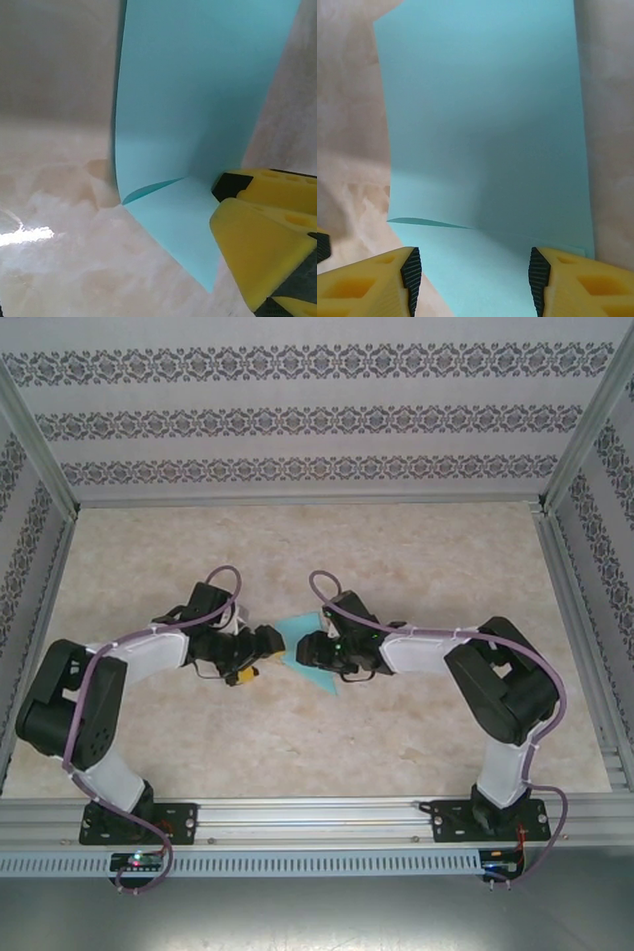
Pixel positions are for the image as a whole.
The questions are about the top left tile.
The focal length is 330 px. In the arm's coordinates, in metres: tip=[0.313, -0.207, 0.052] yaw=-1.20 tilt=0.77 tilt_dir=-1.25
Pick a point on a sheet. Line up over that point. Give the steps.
Sheet: at (200, 91)
Going straight down, the gripper lands at: (57, 250)
Offset right in the image ≈ 0.076 m
Offset up in the image ≈ 0.047 m
Image right, in the arm's axes = (cos(yaw), sin(yaw)) = (cos(-1.20), sin(-1.20)) = (0.362, -0.932)
Image up, in the arm's axes = (-sin(yaw), cos(yaw)) = (0.932, 0.362)
Move = offset right × image right + offset up × image up = 0.076 × (0.362, -0.932) + 0.047 × (0.932, 0.362) = (0.071, -0.054) m
New position = tip + move = (0.313, -0.207) + (0.071, -0.054) = (0.384, -0.261) m
Length of the move = √(0.071² + (-0.054)²) = 0.089 m
Lined up before moving (within 0.02 m)? 0.089 ≥ 0.02, so no
